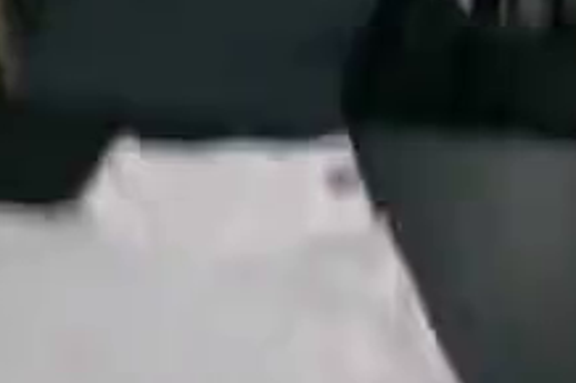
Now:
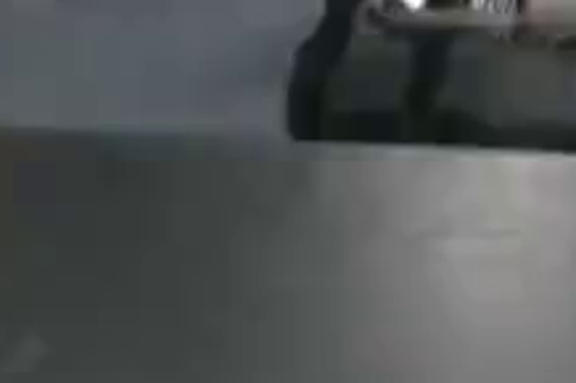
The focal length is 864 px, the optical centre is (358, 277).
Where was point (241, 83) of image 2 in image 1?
[299, 63]
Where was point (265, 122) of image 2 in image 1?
[323, 97]
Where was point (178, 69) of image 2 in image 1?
[241, 48]
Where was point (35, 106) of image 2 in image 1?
[112, 77]
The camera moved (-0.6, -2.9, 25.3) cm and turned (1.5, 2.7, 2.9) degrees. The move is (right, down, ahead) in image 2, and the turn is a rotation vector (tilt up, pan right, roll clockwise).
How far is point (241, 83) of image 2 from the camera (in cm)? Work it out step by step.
Same point in image 1: (299, 63)
Lens distortion: small
Corrected for the turn = (299, 63) rotated by (-1.5, -2.7, -2.9) degrees = (248, 90)
Parallax in x = 248 − 241 = 7 px, too small to triangulate
Estimated depth ≈ 316.2 cm
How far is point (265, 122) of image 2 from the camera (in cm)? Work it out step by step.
Same point in image 1: (323, 97)
Lens distortion: small
Corrected for the turn = (323, 97) rotated by (-1.5, -2.7, -2.9) degrees = (274, 123)
Parallax in x = 274 − 265 = 9 px, too small to triangulate
Estimated depth ≈ 283.6 cm
